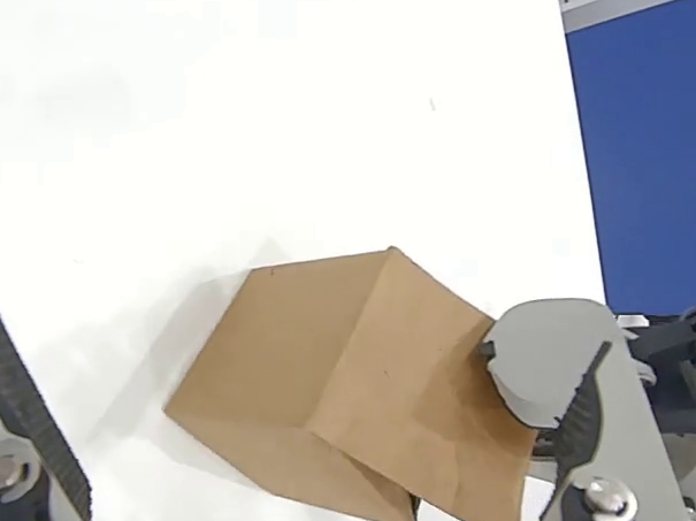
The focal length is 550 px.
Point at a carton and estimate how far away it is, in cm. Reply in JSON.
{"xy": [334, 383], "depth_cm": 17.2}
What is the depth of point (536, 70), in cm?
49.9
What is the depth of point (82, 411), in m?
0.201
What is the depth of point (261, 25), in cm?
26.1
